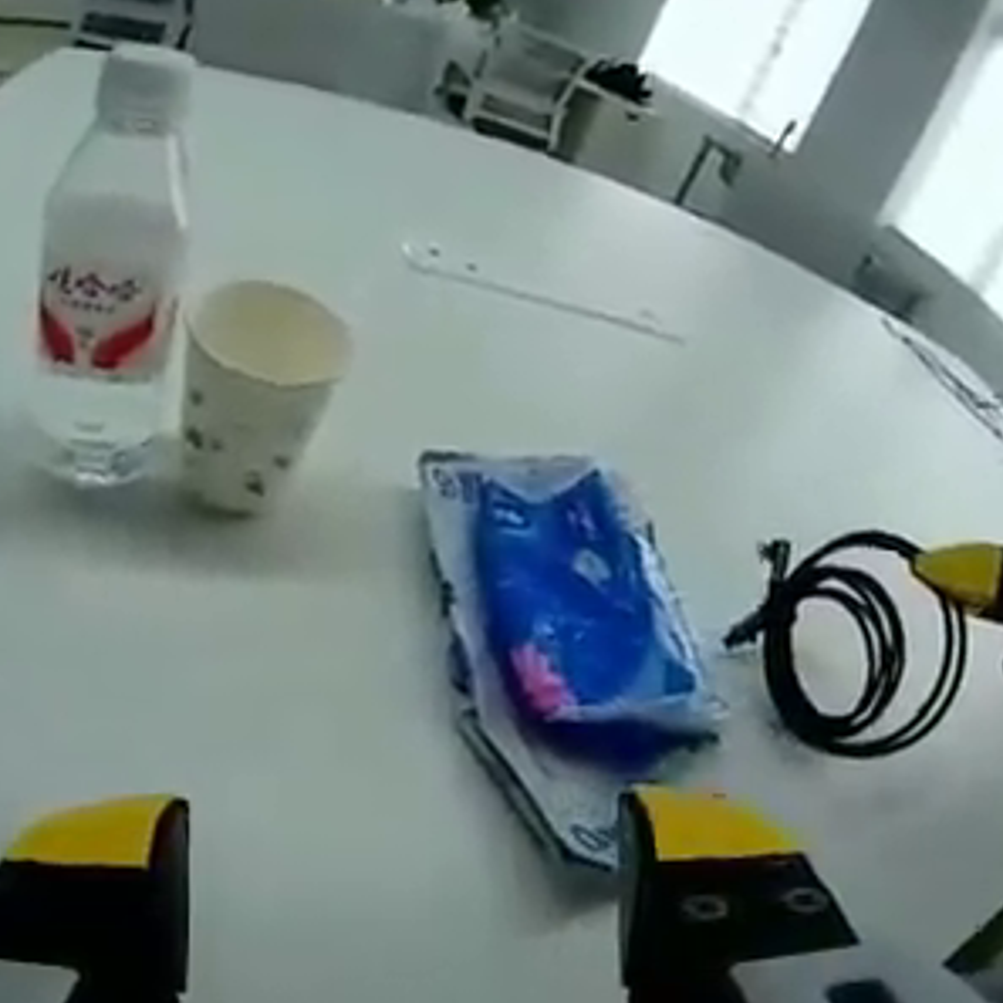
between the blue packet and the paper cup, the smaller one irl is the paper cup.
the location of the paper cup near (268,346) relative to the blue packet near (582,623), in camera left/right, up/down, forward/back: 12.8 cm to the left, 11.3 cm up and 0.5 cm back
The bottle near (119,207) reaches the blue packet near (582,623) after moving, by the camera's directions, 16.5 cm to the right, 14.6 cm down and 8.1 cm forward.
